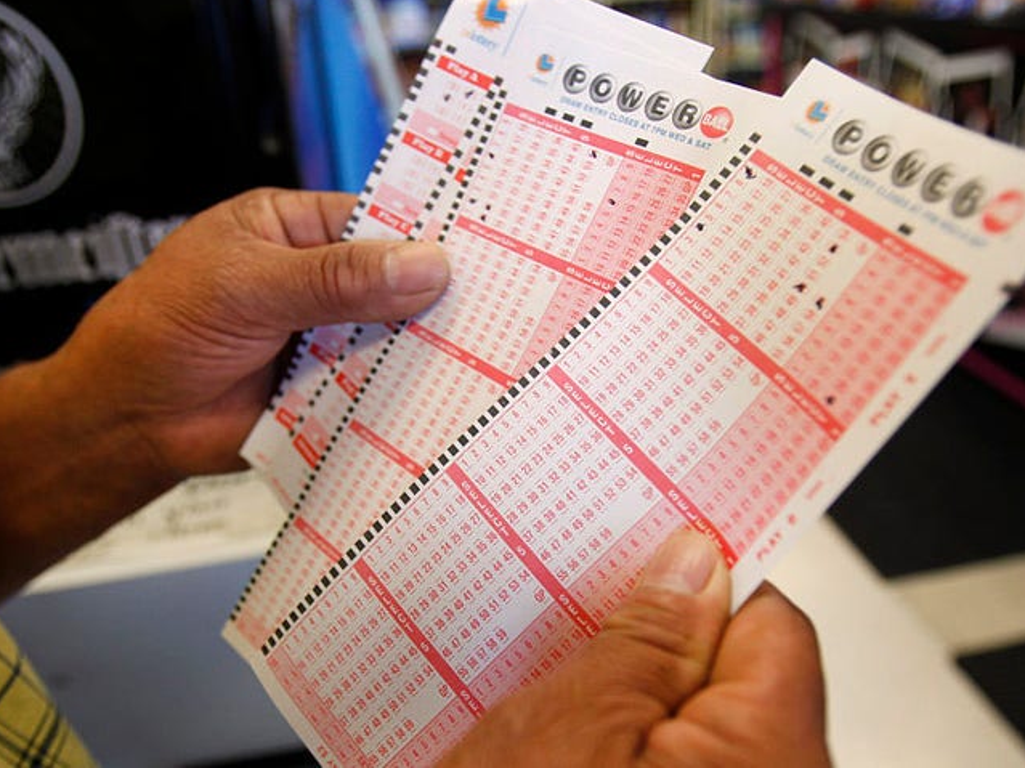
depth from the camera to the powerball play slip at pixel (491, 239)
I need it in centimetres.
About 23.0 centimetres.
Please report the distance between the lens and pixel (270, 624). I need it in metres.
About 0.240 metres.
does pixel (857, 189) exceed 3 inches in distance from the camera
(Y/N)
Y.
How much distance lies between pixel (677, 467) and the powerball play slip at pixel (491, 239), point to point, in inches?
About 2.9 inches.
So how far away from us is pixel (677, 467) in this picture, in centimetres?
About 19.4 centimetres.
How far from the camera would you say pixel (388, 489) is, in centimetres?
About 23.0 centimetres.
